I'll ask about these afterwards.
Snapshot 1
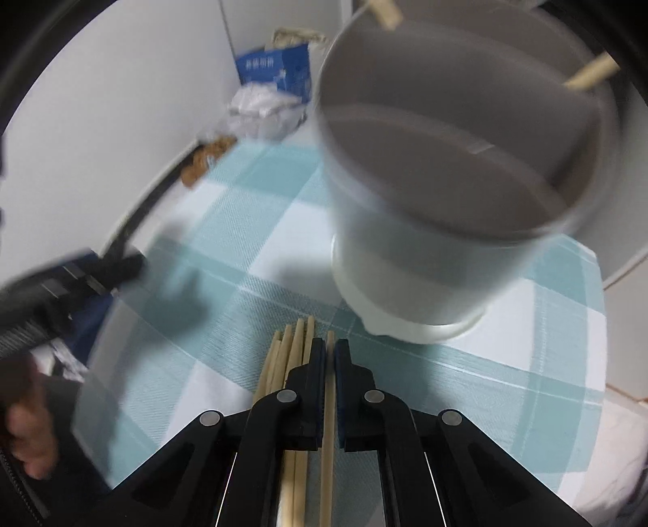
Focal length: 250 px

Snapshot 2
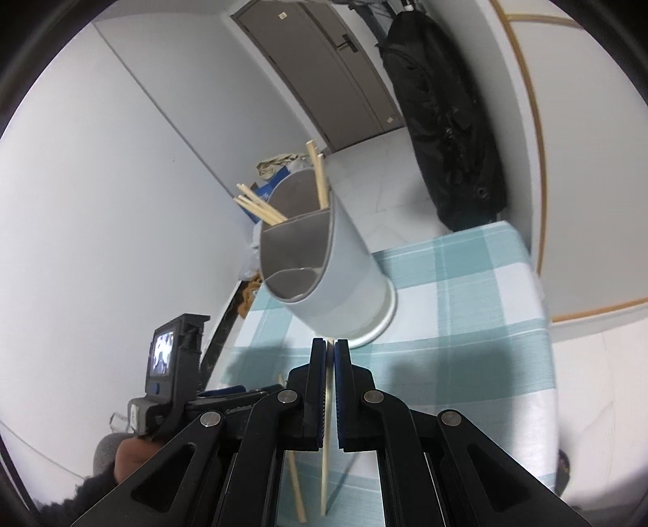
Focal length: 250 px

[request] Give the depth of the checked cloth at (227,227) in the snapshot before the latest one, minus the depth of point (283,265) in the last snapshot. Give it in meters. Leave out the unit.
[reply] -0.079
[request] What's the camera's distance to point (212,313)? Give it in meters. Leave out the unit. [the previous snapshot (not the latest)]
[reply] 0.163
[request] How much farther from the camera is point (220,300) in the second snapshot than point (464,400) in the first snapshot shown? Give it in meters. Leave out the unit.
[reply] 1.089
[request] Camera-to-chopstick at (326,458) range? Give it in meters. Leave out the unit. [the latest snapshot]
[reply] 0.197
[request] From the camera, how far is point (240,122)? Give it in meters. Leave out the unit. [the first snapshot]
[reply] 0.855
